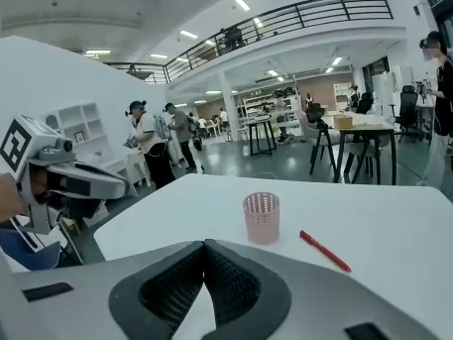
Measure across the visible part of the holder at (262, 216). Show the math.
Real size ≈ 7.5 cm
Edge pixels: (245, 218), (279, 218)
Size in the image = 279 − 245 = 34 px
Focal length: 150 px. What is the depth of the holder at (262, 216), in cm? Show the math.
Depth = focal length × real size / size in the image = 150 × 7.5 / 34 = 33.1 cm
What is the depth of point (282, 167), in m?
2.36
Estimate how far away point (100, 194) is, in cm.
16.3
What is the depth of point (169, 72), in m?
5.17
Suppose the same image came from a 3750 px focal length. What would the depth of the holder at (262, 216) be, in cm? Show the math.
Depth = focal length × real size / size in the image = 3750 × 7.5 / 34 = 827.2 cm
